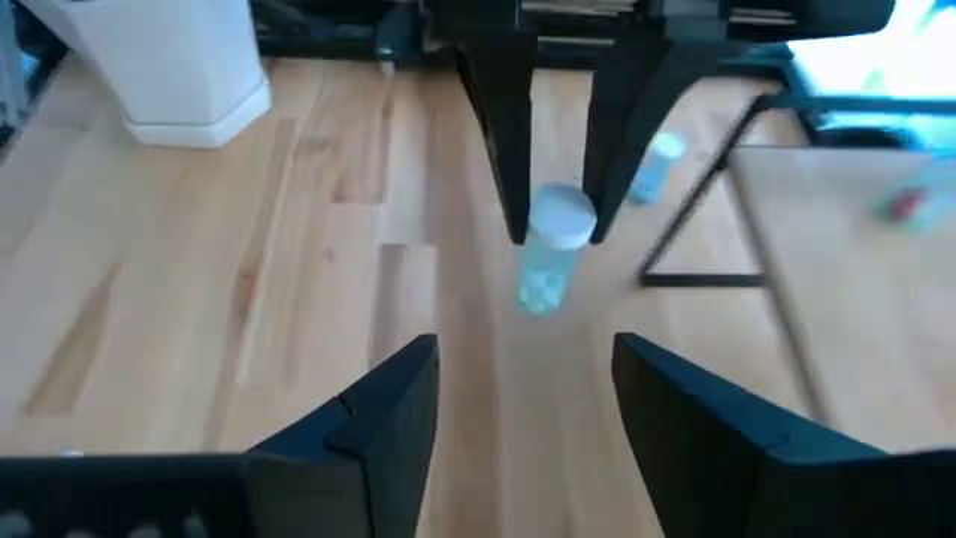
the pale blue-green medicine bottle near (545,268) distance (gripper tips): 9.1 cm
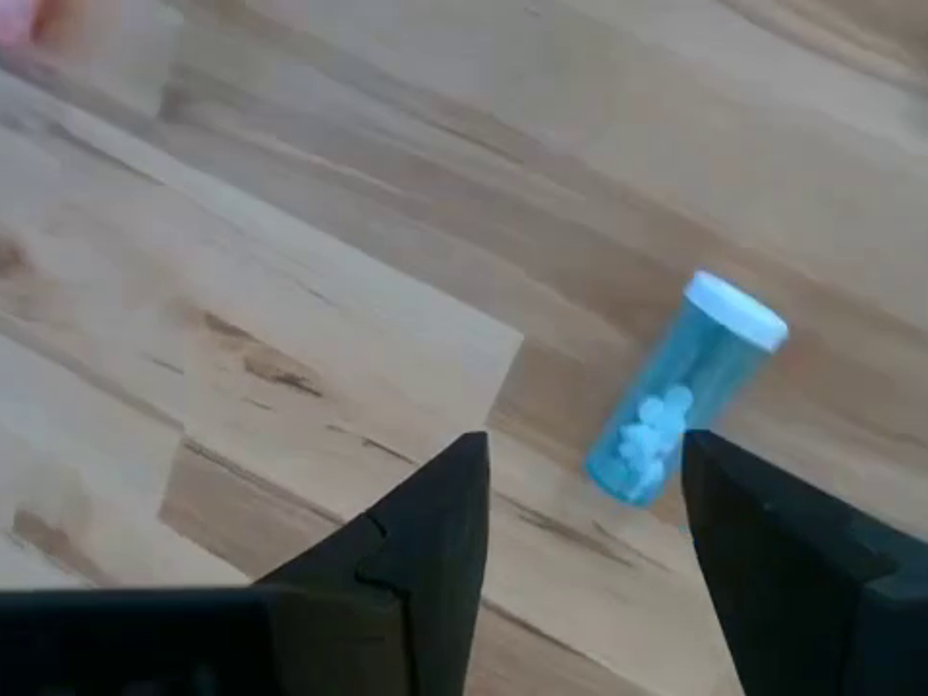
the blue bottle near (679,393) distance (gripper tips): 7.2 cm
